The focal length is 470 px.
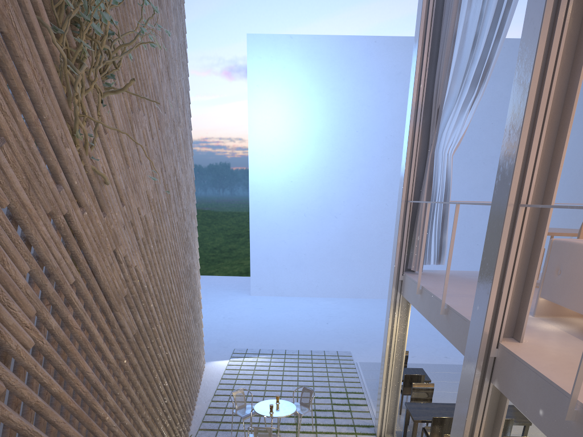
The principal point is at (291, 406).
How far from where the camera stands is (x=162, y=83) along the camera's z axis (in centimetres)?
302

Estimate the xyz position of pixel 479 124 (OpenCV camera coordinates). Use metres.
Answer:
(3.39, -5.09, 8.45)

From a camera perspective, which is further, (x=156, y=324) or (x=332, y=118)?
(x=332, y=118)

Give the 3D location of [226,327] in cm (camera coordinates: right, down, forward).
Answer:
(-103, -125, 739)

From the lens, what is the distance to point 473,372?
1.87 m

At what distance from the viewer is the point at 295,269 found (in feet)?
31.3

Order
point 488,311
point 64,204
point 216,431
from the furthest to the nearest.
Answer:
1. point 216,431
2. point 488,311
3. point 64,204

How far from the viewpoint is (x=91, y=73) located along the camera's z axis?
5.09 feet

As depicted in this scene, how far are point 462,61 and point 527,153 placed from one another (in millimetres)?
1958

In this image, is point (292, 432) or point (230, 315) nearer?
point (292, 432)

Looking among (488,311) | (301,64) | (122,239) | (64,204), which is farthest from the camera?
(301,64)

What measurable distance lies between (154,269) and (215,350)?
11.9 ft

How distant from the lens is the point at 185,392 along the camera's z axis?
391cm

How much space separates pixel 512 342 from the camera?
5.91 feet

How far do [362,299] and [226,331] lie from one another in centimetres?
370

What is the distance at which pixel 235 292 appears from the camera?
10.1 meters

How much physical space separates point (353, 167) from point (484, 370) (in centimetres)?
816

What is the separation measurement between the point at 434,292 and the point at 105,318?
6.02ft

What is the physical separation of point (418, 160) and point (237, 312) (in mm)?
5447

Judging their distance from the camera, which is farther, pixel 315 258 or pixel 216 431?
pixel 315 258

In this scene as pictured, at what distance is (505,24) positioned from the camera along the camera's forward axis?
2920 millimetres

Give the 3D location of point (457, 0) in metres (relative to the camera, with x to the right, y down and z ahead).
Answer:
(0.94, -2.30, 2.65)

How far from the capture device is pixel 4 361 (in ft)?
3.70
